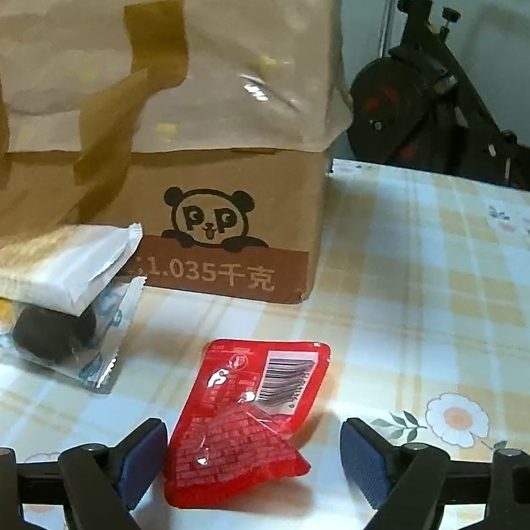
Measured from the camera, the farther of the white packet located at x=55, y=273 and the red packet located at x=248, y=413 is the white packet.
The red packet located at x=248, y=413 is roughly 4 cm across.
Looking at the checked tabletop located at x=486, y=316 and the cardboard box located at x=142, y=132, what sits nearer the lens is the cardboard box.
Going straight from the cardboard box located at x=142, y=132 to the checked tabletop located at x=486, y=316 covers 21 cm.
